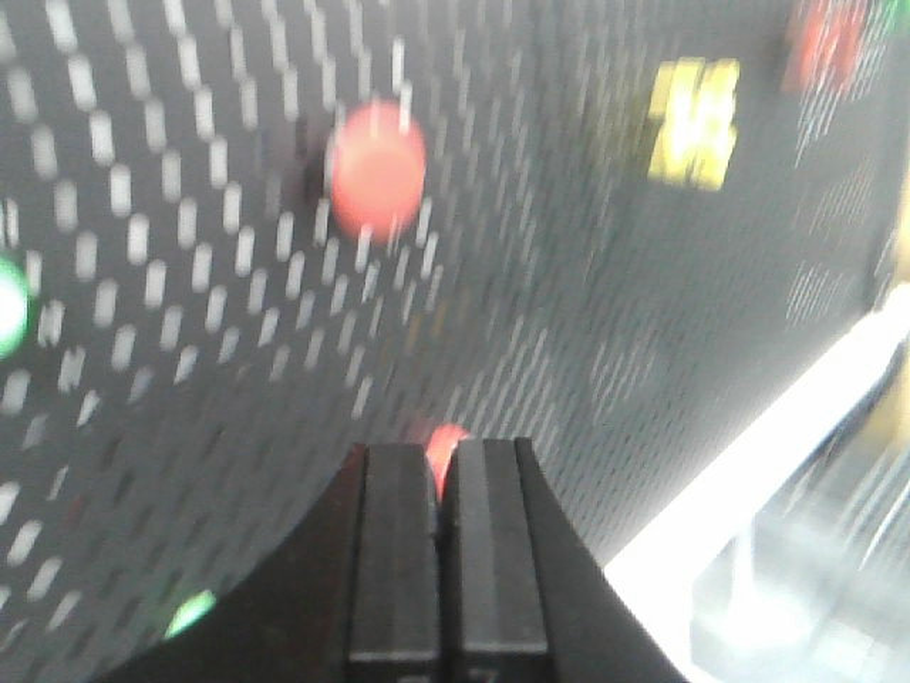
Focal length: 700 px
Tip to tip, the red button at (377, 155) measures about 5.4 centimeters.
The camera is separated from the red button at (377, 155) by 23.8 centimeters.
